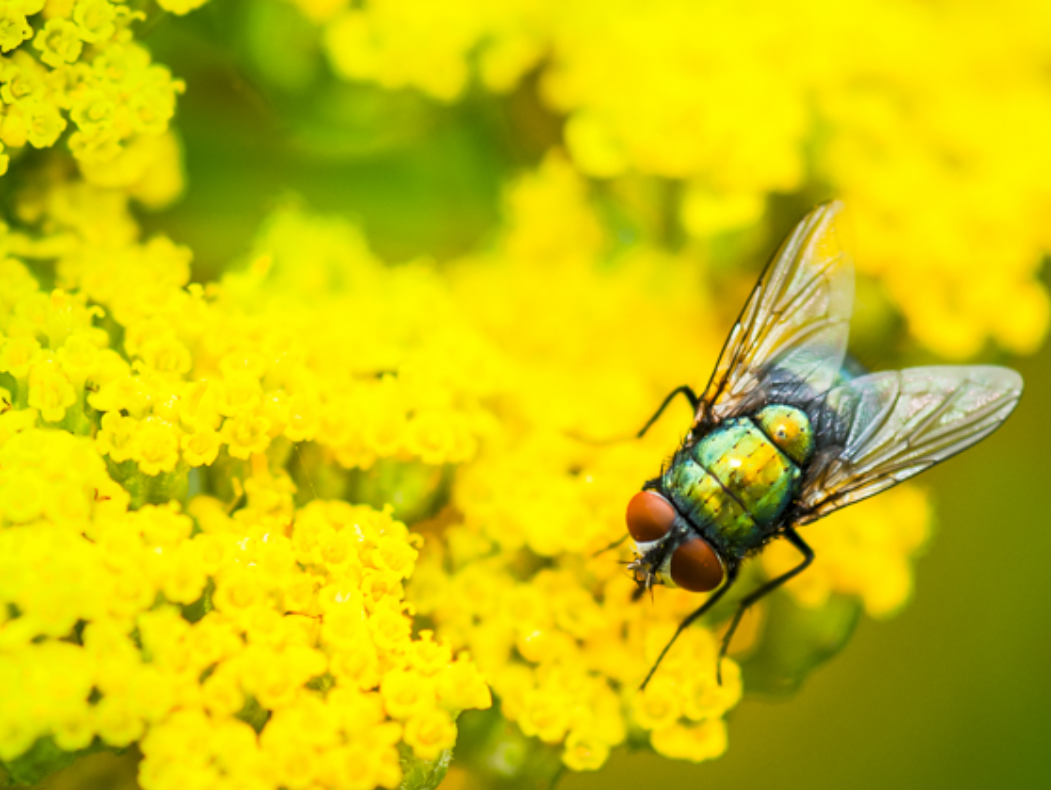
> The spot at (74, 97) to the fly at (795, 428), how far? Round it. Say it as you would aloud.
two centimetres
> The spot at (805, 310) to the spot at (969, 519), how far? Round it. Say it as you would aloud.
two centimetres
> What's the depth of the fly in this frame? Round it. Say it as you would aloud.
five centimetres
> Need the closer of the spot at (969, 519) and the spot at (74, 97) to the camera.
the spot at (74, 97)
